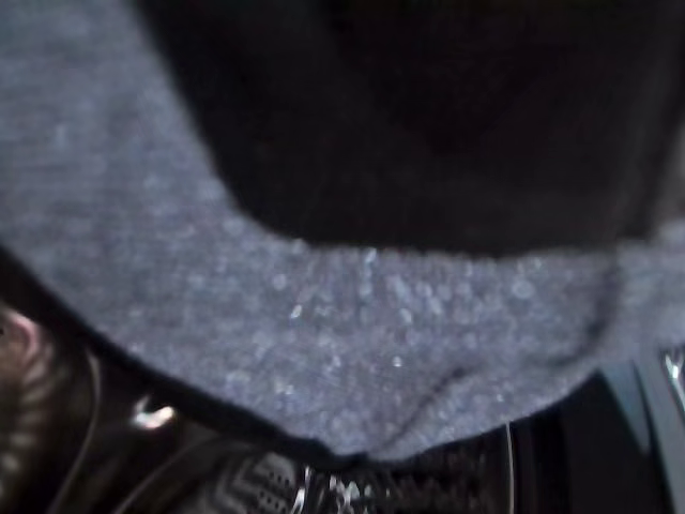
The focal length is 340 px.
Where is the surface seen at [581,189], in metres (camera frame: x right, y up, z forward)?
(0.048, 0.016, 0.064)

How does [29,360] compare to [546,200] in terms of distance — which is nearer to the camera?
[546,200]

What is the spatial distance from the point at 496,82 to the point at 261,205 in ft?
0.143

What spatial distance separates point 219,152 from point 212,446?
0.335 feet

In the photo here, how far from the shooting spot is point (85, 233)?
6.5 centimetres

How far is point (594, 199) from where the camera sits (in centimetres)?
6.3

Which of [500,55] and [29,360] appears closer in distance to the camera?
[500,55]

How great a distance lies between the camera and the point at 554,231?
0.063 meters

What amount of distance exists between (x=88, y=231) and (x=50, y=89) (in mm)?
24

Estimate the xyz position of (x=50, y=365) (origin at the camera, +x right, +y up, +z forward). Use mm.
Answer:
(-77, -26, 94)

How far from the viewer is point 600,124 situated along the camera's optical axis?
6.1 centimetres

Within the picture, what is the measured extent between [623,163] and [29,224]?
0.361ft

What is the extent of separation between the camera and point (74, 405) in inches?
3.80

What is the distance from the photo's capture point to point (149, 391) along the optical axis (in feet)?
0.292

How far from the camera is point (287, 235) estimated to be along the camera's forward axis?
0.063 metres

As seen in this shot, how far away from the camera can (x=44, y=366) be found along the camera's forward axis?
94 mm

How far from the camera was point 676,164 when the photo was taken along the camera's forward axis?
59 millimetres

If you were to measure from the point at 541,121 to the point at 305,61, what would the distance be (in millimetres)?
43

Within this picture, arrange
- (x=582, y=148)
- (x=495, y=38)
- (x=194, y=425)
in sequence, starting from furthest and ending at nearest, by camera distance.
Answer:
(x=194, y=425), (x=582, y=148), (x=495, y=38)

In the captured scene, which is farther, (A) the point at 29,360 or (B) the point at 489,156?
(A) the point at 29,360

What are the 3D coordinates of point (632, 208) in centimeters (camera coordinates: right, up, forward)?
(5.6, 1.2, 6.2)

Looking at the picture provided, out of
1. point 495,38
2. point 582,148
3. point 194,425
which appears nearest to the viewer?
point 495,38

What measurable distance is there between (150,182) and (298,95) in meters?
0.031
